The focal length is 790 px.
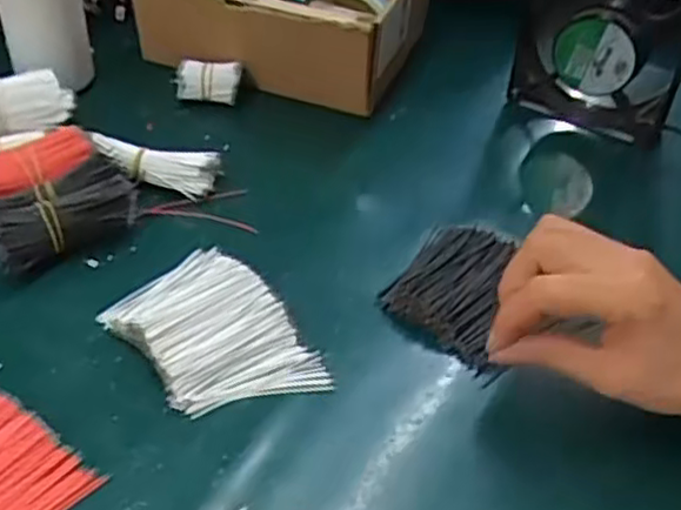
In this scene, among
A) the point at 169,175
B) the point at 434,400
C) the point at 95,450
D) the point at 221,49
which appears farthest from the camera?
the point at 221,49

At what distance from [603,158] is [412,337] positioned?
9.88 inches

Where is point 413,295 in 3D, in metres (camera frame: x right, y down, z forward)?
(0.043, 0.024, 0.476)

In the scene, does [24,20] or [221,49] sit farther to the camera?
[221,49]

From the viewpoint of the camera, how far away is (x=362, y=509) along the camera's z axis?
15.17 inches

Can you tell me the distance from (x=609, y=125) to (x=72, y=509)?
0.466 m

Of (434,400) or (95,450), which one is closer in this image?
(95,450)

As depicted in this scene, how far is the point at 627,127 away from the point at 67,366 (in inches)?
17.26

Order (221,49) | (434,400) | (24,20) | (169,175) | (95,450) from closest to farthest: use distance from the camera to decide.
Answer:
(95,450)
(434,400)
(169,175)
(24,20)
(221,49)

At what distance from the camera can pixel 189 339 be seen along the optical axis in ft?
1.450

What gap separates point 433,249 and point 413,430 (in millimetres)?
129

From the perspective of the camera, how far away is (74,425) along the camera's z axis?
1.343ft

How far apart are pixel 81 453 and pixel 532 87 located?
44.1cm

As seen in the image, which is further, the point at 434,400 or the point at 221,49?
the point at 221,49

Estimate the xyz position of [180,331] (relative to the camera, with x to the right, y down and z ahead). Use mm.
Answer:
(-91, 44, 443)

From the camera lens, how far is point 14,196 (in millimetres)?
525

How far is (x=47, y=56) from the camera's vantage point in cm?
68.5

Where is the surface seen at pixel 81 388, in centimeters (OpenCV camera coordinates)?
(-14.4, 7.4, 43.3)

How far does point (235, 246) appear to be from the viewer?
0.520 meters

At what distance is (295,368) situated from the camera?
449 mm

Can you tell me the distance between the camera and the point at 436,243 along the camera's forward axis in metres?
0.511

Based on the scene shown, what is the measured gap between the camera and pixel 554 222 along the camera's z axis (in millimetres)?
415

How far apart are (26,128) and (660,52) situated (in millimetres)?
468
